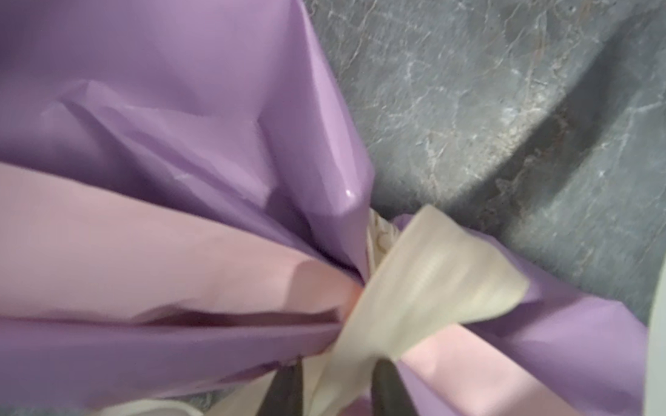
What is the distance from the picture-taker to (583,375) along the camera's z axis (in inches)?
5.49

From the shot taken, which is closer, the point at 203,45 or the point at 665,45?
the point at 203,45

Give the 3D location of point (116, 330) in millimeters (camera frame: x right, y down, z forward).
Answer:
(-49, 25, 95)

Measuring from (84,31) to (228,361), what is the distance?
75 mm

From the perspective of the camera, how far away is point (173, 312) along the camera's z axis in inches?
3.82

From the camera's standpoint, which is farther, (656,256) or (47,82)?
(656,256)

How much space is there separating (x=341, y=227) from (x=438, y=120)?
7.1 cm

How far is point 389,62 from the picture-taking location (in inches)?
5.59

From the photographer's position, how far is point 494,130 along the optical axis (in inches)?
6.04

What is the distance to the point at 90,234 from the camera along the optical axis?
3.24 inches

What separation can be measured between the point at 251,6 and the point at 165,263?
0.05 m

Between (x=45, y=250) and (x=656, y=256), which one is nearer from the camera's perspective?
(x=45, y=250)

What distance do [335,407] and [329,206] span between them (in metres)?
0.04

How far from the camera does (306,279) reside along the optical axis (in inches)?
4.00

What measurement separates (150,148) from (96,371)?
49mm

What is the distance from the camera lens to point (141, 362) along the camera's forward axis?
9.9cm

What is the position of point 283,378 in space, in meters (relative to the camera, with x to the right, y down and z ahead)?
(-0.010, 0.033, 0.090)

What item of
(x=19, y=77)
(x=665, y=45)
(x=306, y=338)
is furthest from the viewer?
(x=665, y=45)

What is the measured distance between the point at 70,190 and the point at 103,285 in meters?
0.02

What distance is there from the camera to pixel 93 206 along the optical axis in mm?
79

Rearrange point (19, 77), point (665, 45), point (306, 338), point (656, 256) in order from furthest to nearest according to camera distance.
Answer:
point (656, 256) → point (665, 45) → point (306, 338) → point (19, 77)

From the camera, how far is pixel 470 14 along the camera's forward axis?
0.463 ft

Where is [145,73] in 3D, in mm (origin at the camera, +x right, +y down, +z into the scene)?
(-41, -28, 86)
